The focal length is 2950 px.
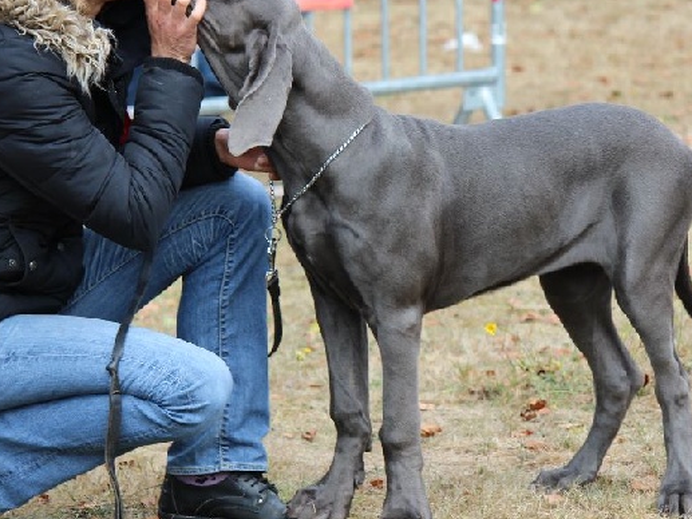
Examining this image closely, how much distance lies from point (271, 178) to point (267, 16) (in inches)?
37.2

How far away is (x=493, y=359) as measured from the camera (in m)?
11.8

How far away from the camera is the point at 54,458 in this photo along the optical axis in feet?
26.8

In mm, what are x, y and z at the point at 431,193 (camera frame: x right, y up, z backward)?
(240, 186, -8256)

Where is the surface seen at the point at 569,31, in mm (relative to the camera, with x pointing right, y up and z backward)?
(2223, 2270, -29307)

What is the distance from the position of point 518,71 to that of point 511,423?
15459 mm

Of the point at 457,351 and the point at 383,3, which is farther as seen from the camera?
the point at 383,3

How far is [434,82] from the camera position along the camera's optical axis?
60.2 feet

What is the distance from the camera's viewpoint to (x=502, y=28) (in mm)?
19627

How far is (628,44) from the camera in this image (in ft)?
91.0

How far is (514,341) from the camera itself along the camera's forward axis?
1221 cm

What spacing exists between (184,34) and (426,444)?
2.81m

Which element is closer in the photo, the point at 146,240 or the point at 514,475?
the point at 146,240

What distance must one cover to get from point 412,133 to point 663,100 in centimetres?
1446

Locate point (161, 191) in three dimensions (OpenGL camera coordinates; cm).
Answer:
(-49, 18, -776)

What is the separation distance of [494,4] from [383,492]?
33.6 feet

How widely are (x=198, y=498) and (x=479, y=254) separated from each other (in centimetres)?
108

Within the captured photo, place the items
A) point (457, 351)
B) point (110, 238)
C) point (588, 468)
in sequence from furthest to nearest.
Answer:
1. point (457, 351)
2. point (588, 468)
3. point (110, 238)

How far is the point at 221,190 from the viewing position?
8.69 m

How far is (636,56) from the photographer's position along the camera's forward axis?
26654 millimetres

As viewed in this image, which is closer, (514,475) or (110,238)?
(110,238)

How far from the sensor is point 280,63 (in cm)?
777

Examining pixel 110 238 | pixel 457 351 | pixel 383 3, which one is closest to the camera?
pixel 110 238
